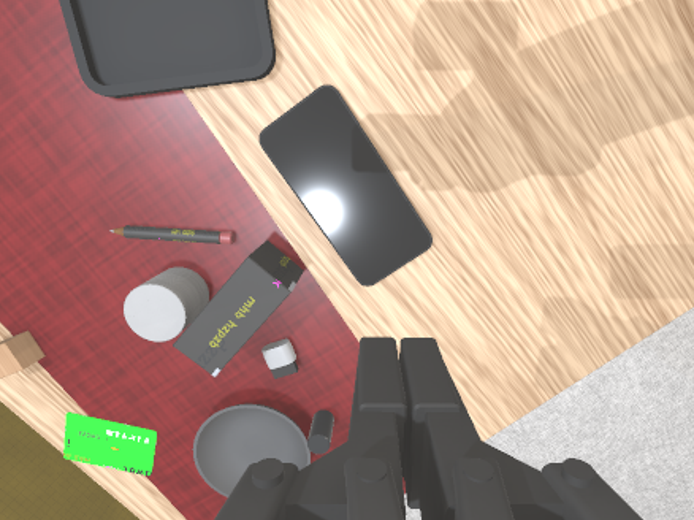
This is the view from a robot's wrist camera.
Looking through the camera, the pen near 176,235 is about 368 millimeters away.
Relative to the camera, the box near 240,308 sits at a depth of 327 millimeters.
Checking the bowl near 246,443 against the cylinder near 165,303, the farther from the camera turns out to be the bowl.
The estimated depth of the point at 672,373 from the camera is 1281 millimeters.
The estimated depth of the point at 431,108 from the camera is 341 millimeters.
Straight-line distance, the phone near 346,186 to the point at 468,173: 99 millimeters.
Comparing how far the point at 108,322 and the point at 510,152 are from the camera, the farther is the point at 108,322.
